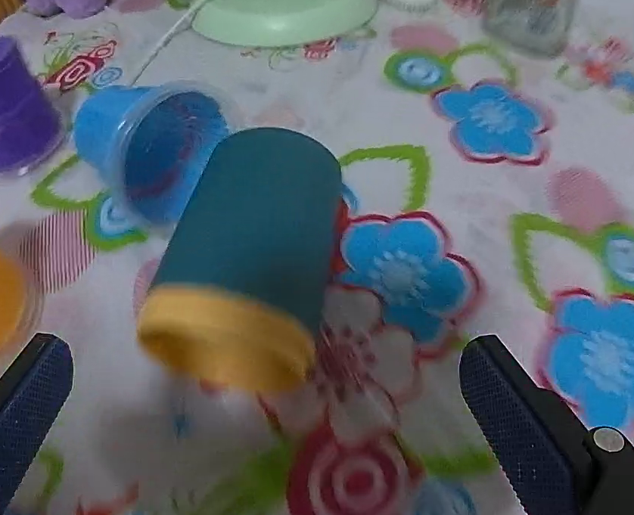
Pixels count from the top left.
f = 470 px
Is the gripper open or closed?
It is open.

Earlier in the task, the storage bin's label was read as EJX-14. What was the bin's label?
The bin's label was EJX-14.

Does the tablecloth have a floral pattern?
Yes, the tablecloth is printed with flowers.

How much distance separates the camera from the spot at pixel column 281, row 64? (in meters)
0.325

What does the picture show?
A teal and yellow cylindrical object lies between two dark gripper fingers on a floral tablecloth, with a few colourful containers nearby.

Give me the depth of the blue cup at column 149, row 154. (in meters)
0.241

